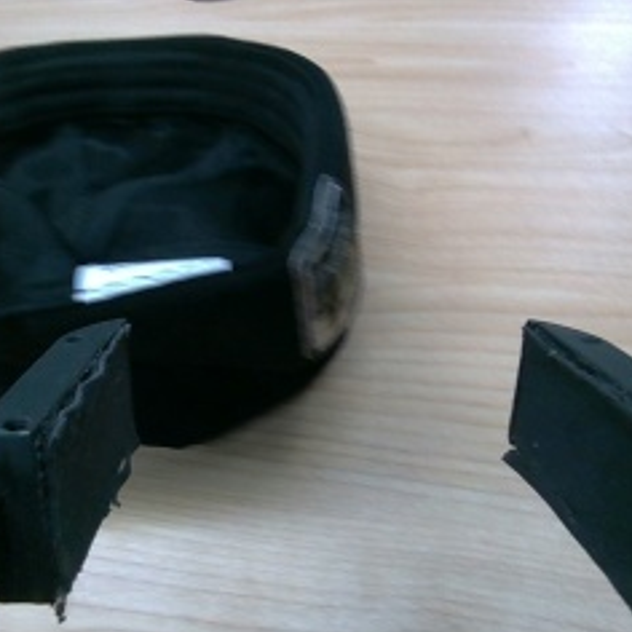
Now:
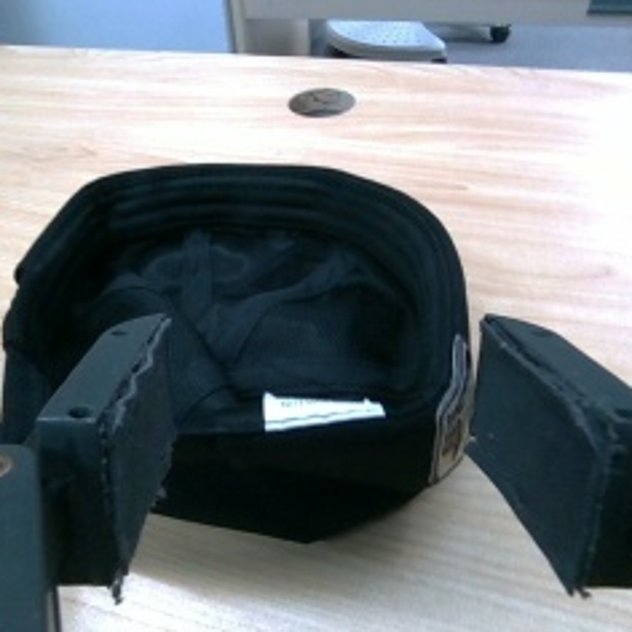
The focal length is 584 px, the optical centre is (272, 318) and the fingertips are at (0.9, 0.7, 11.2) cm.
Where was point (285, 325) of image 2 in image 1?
[157, 211]
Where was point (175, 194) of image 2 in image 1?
[33, 80]
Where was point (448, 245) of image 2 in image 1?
[329, 92]
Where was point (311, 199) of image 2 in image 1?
[192, 75]
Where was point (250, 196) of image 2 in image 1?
[122, 78]
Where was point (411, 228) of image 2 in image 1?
[295, 88]
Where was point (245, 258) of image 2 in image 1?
[121, 150]
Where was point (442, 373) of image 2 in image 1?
[302, 217]
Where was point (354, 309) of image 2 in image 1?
[243, 191]
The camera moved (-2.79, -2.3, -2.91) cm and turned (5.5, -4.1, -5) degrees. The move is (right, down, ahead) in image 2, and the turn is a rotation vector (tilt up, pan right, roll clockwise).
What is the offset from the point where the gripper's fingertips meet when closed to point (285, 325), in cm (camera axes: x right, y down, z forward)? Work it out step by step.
Same point in image 1: (157, 211)
Lens distortion: small
With the camera's turn undone = (157, 211) rotated by (-5.5, 4.1, 5) degrees = (208, 261)
Shift in x = 208 - 285 = -77 px
Pixels from centre = 208 - 272 = -64 px
Depth = (focal length * move right - pixels from centre * move ahead) / shift = (584 * (-2.79) - (-64) * (-2.91)) / (-77) = (-1629.36 - 186.24) / (-77) = -1815.6 / (-77) = 23.6 cm
Right of the camera = (x - centre x) * depth / focal length = (285 - 272) * 23.6 / 584 = 0.5 cm
Down from the camera = (y - centre y) * depth / focal length = (325 - 318) * 23.6 / 584 = 0.3 cm
From the fingertips = (right, down, depth) - fingertips = (0.5, 0.3, 23.6) - (0.9, 0.7, 11.2) = (-0.4, -0.4, 12.4) cm
If I closed now, would that point be between the fingertips? no
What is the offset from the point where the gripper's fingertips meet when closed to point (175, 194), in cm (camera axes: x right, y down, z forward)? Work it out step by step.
Same point in image 1: (33, 80)
Lens distortion: small
With the camera's turn undone = (33, 80) rotated by (-5.5, 4.1, 5) degrees = (105, 131)
Shift in x = 105 - 175 = -70 px
Pixels from centre = 105 - 272 = -167 px
Depth = (focal length * move right - pixels from centre * move ahead) / shift = (584 * (-2.79) - (-167) * (-2.91)) / (-70) = (-1629.36 - 485.97) / (-70) = -2115.33 / (-70) = 30.2 cm
Right of the camera = (x - centre x) * depth / focal length = (175 - 272) * 30.2 / 584 = -5.0 cm
Down from the camera = (y - centre y) * depth / focal length = (194 - 318) * 30.2 / 584 = -6.4 cm
From the fingertips = (right, down, depth) - fingertips = (-5.0, -6.4, 30.2) - (0.9, 0.7, 11.2) = (-5.9, -7.1, 19.0) cm
If I closed now, would that point be between the fingertips? no
